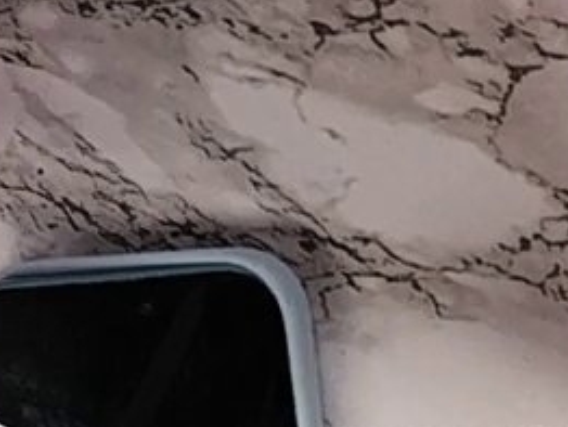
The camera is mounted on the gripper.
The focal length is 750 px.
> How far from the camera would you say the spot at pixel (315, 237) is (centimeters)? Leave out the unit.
16
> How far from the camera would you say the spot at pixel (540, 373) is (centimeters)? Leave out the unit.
15
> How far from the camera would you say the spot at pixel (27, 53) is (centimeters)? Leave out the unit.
16
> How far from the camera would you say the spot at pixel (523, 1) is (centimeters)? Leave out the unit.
14
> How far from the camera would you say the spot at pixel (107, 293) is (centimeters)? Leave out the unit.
15
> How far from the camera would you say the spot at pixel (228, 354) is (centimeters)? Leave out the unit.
14
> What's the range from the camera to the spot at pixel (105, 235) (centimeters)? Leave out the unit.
16
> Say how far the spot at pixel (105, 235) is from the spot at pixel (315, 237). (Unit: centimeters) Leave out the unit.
5
